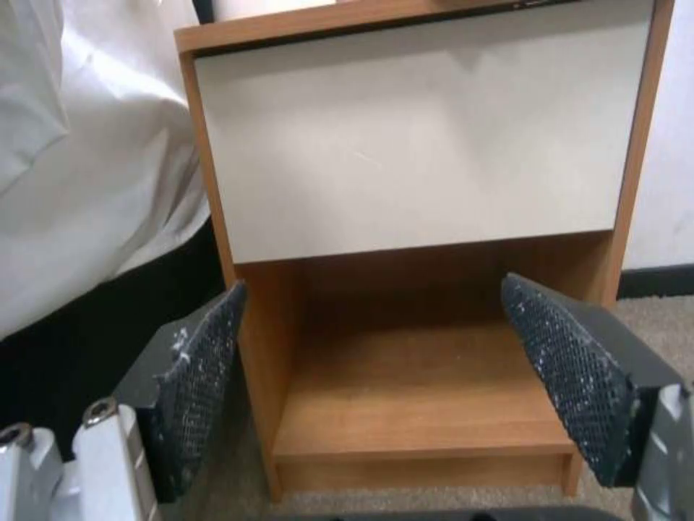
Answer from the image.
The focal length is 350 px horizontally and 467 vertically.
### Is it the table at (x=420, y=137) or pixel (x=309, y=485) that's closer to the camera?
The table at (x=420, y=137)

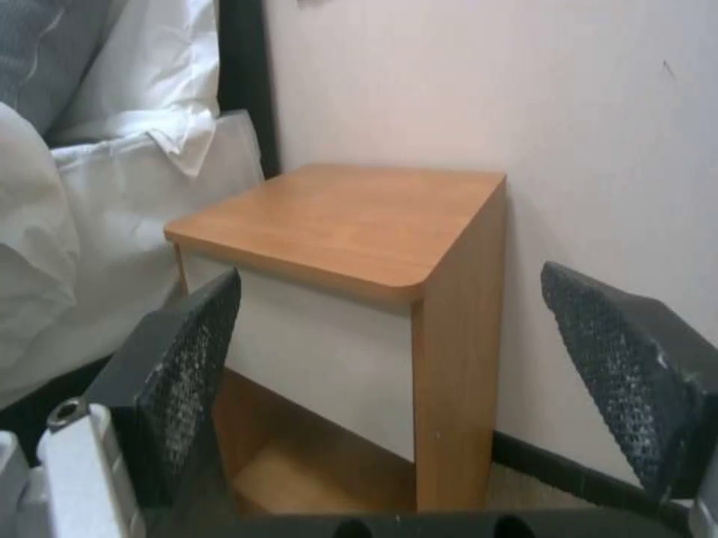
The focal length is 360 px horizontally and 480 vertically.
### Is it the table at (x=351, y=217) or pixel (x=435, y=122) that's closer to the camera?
The table at (x=351, y=217)

